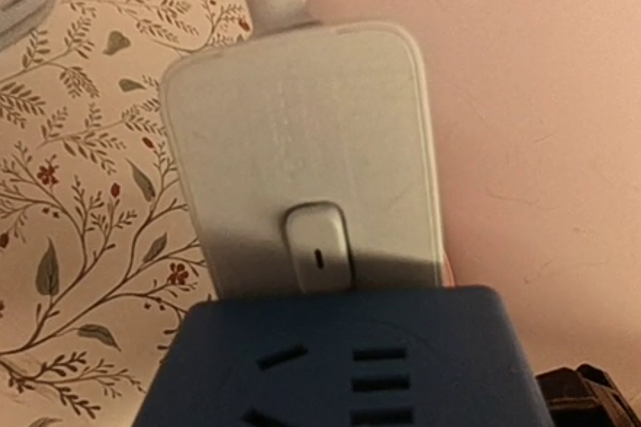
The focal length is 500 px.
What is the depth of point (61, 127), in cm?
26.6
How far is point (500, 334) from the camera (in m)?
0.073
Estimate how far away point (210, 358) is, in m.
0.074
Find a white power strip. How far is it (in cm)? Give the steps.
Location: (300, 127)
Endpoints: (181, 175), (432, 150)
Apparent span = sqrt((432 - 181)^2 + (175 - 150)^2) = 252 px
Actual span ≈ 4.5 cm
Distance from the camera = focal length * actual span / apparent span = 500 * 4.5 / 252 = 8.9 cm
